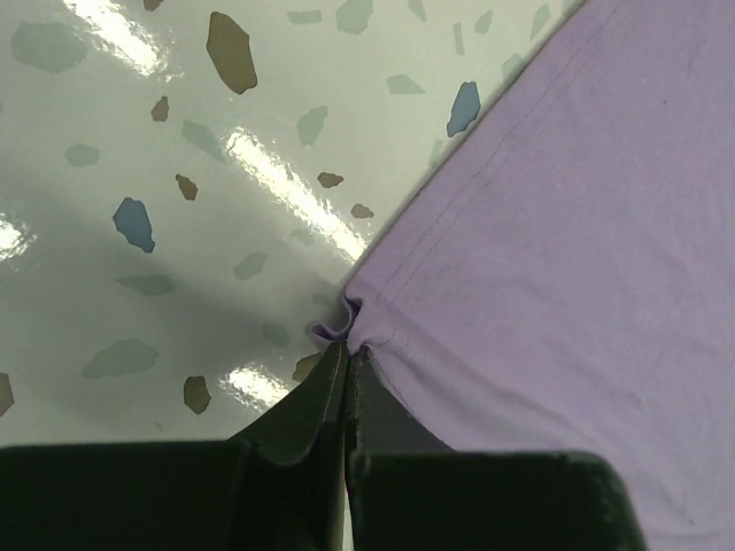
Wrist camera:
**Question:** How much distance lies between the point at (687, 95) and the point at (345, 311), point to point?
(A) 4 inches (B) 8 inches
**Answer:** (B) 8 inches

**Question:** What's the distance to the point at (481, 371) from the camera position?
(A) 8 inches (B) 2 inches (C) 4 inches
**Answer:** (A) 8 inches

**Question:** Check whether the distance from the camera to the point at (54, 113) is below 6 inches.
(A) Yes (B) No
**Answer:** (A) Yes

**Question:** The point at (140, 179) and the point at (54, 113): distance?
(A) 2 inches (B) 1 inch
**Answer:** (B) 1 inch

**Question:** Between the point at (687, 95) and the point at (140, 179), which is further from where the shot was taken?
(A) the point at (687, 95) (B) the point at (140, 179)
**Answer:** (A) the point at (687, 95)

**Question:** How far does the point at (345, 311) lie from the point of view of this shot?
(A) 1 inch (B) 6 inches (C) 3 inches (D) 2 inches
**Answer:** (B) 6 inches

